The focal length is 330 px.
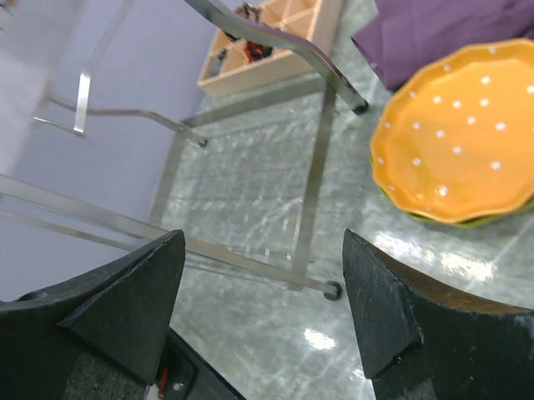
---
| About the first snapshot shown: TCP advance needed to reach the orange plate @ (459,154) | 168 millimetres |
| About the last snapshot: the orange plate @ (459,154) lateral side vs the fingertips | Right |
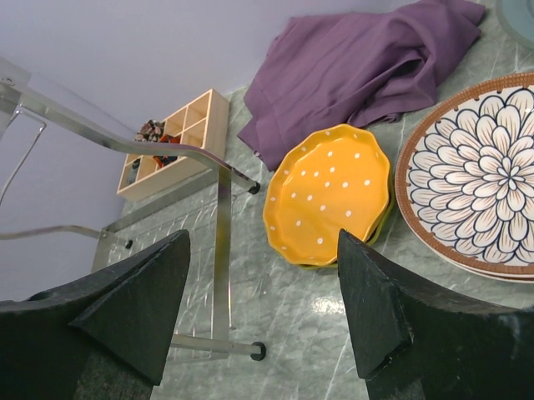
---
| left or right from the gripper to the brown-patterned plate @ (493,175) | Right |
